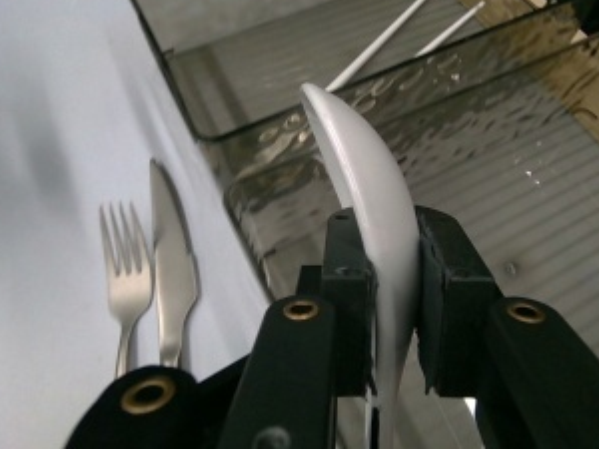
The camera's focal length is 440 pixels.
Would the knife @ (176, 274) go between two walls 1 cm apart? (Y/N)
N
